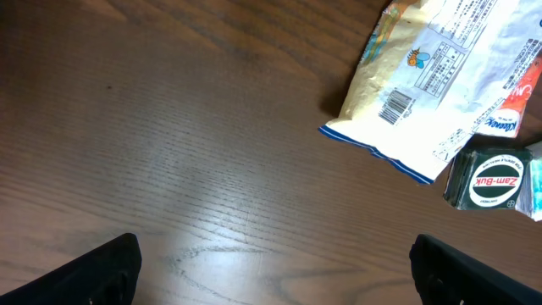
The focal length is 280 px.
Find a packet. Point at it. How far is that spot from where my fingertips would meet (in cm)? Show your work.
Where the fingertips would meet: at (270, 250), depth ≈ 9.5 cm
Packet: at (452, 49), depth ≈ 20.5 cm
Forward = object depth − fingertip depth = 20.5 − 9.5 = 11.0 cm
Right of the fingertips ≈ 13.6 cm
Down from the fingertips ≈ -11.2 cm
Total distance = √(forward² + right² + down²) = √(11.0² + 13.6² + (-11.2)²) = 20.8 cm
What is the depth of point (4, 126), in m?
0.229
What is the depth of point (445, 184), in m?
0.288
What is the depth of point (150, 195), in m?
0.260
